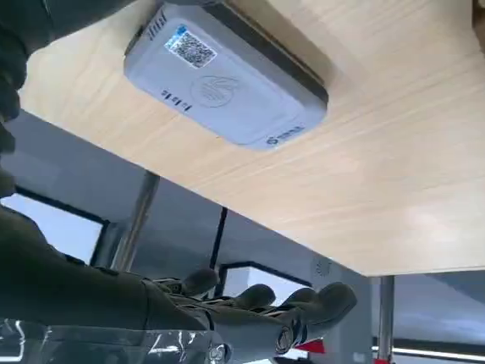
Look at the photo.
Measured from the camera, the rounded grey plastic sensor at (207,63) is 21.6 centimeters away.
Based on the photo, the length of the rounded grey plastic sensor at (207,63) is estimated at 12.2 centimeters.
